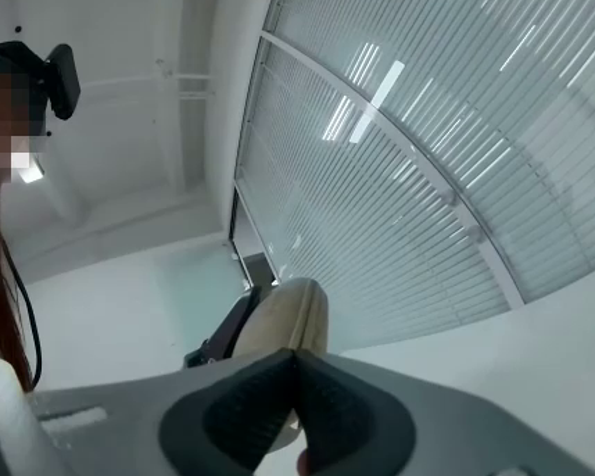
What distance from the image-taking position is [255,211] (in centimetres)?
158.6

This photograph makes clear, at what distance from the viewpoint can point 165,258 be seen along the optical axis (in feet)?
7.313

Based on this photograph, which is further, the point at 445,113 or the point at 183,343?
the point at 183,343

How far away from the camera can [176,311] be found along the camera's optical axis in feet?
6.498

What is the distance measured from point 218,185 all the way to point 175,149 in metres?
0.772

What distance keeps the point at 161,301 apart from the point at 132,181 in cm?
175.3

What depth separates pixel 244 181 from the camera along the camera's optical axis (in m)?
1.697

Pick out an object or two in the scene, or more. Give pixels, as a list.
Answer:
- case (291, 315)

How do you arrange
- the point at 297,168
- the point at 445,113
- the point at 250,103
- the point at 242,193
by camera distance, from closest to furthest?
the point at 445,113 < the point at 297,168 < the point at 250,103 < the point at 242,193

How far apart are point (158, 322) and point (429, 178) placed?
2.491 metres

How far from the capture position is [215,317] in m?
2.088

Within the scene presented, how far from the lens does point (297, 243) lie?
1128 millimetres

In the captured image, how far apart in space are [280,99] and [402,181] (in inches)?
30.52

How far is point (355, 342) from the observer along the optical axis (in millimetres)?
861

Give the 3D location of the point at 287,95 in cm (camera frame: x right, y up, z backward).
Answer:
(-4.5, 68.0, -88.5)

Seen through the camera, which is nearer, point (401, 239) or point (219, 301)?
point (401, 239)

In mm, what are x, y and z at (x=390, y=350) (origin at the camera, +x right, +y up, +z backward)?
(316, -378, -619)

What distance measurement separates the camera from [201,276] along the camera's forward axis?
7.441 ft
